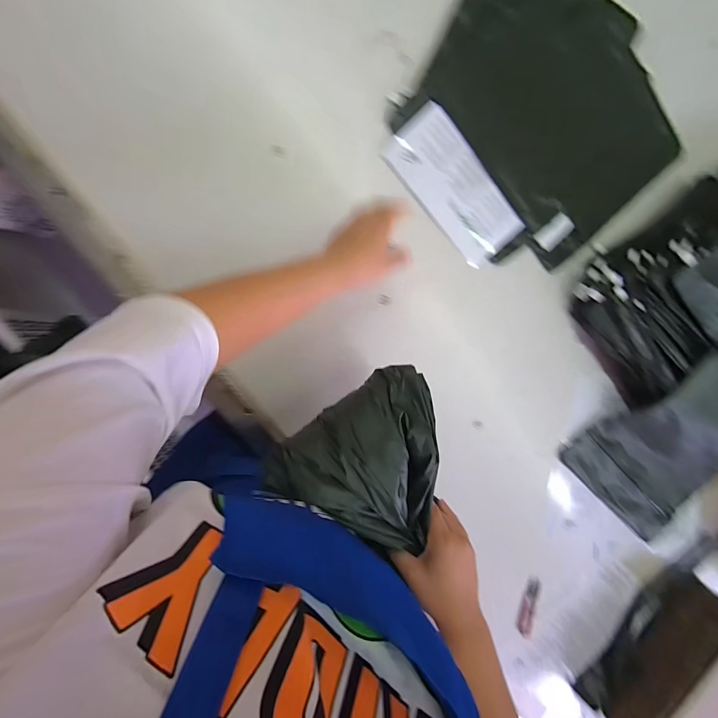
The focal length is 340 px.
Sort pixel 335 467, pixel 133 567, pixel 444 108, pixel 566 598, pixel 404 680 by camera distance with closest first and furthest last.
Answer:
pixel 133 567, pixel 404 680, pixel 335 467, pixel 444 108, pixel 566 598

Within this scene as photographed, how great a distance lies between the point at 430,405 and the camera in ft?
1.312

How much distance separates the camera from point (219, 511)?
0.750 feet

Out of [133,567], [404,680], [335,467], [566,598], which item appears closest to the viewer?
[133,567]

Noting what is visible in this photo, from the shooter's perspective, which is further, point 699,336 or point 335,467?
point 699,336

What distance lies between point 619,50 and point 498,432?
601 mm

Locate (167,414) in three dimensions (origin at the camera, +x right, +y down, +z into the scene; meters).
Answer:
(-0.142, 0.041, 0.250)

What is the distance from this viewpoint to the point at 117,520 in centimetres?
17.8

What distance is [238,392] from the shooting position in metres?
0.482

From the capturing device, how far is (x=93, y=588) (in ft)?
0.487

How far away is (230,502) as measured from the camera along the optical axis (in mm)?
238

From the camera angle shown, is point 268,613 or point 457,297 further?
point 457,297

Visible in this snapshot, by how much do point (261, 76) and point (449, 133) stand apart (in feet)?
0.909

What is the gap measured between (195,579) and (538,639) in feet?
2.347

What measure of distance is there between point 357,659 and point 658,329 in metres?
0.587

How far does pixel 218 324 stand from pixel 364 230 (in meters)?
0.190

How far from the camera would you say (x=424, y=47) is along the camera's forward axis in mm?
467

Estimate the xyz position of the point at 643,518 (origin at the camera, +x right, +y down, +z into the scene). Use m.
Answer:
(0.542, 0.304, 0.644)

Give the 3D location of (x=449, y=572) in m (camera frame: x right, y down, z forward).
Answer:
(0.097, 0.230, 0.366)

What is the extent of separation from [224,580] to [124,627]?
0.160 feet

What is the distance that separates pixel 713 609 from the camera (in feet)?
2.041

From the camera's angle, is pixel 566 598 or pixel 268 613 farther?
pixel 566 598

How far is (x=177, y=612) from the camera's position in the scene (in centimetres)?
17.0
